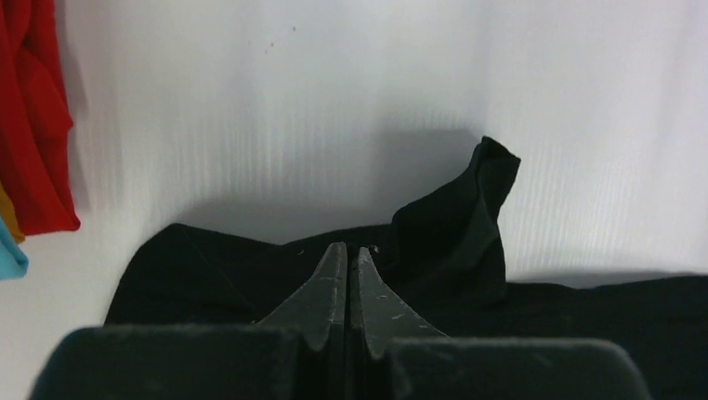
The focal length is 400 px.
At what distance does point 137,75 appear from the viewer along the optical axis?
0.199 m

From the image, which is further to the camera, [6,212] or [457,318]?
[457,318]

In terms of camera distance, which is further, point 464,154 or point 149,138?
point 464,154

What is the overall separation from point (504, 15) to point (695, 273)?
0.776 feet

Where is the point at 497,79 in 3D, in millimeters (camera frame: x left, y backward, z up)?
(-82, -232, 69)

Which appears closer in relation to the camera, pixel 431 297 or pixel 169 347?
pixel 169 347

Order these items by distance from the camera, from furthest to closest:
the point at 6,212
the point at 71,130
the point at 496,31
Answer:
1. the point at 496,31
2. the point at 71,130
3. the point at 6,212

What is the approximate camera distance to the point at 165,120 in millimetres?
206

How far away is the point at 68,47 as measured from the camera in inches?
7.52

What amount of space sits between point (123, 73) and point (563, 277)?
29.1 centimetres

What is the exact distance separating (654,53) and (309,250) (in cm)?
23.9

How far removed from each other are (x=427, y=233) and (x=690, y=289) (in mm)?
215

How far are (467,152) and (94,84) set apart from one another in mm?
203

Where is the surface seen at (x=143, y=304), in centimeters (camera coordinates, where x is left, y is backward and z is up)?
(11.8, -22.2, -5.9)

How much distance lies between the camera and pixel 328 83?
0.216 meters

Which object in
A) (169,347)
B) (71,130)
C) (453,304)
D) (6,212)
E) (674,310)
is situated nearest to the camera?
(169,347)

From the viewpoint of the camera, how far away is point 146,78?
7.88 inches

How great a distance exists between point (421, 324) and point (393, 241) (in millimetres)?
156

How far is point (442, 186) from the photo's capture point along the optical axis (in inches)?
9.42

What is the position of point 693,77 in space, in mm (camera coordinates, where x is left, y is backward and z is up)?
(-213, -254, 77)

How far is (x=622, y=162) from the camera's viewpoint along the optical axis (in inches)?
10.19

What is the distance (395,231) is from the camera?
9.24 inches

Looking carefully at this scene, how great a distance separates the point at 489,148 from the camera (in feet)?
0.765
